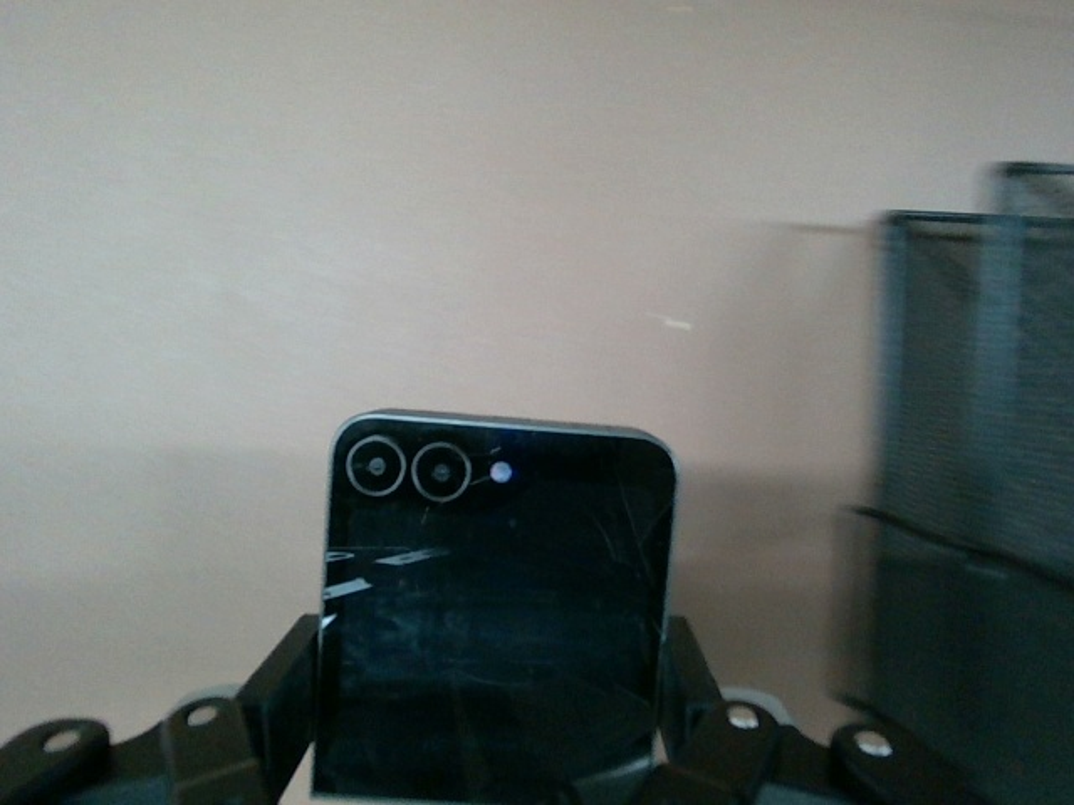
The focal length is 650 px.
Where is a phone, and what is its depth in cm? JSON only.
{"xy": [497, 549], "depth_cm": 14.0}
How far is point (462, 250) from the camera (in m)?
0.276
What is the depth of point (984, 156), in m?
0.299
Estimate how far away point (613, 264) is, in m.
0.283
